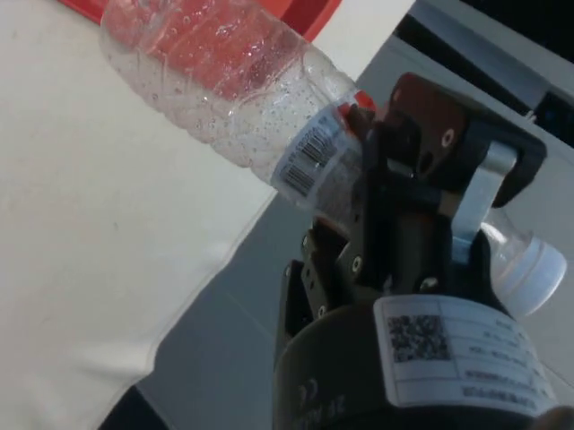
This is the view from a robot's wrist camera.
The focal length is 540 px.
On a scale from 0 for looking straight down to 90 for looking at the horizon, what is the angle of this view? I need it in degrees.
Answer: 67
